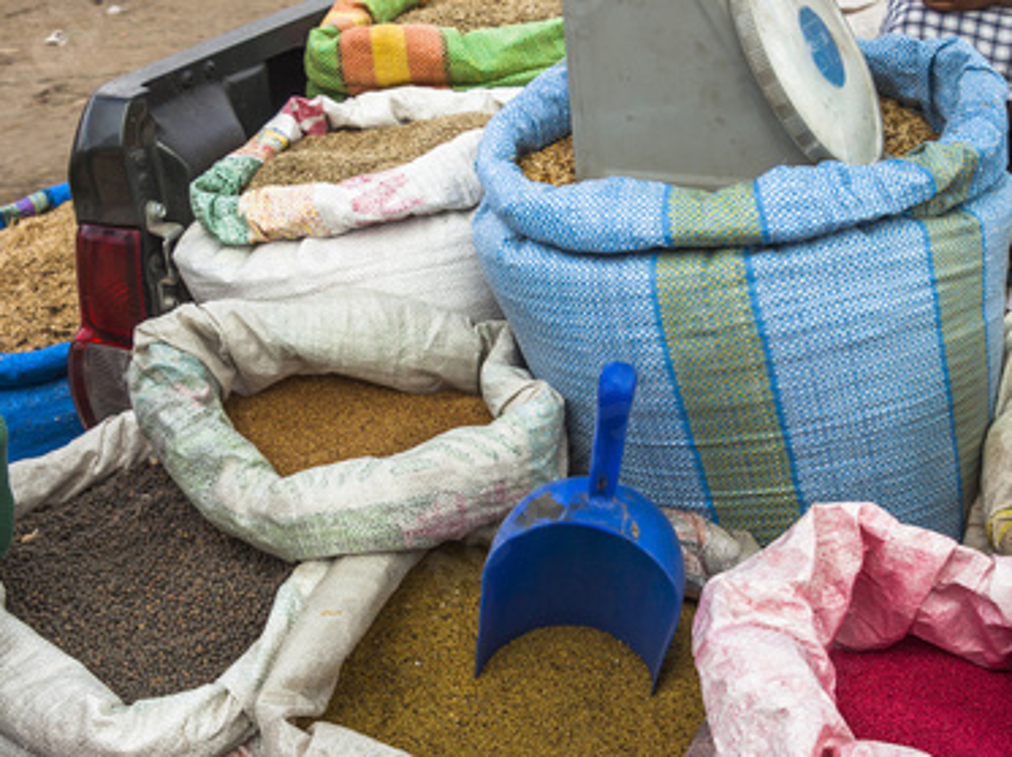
- Guess how far the scoop handle near (611, 427) is from the lens. Measure in centimetres. Round it. Write numbers in words.
- One hundred thirty-four centimetres
- Guess how far the blue plastic scoop near (587, 552) is from the lens. Measure in centimetres. Round it. Write numbers in words.
- One hundred forty-seven centimetres
- Guess how far the burlap sack near (345, 489) is from the lens. Measure in centimetres. Round it. Write numbers in words.
- One hundred fifty-four centimetres
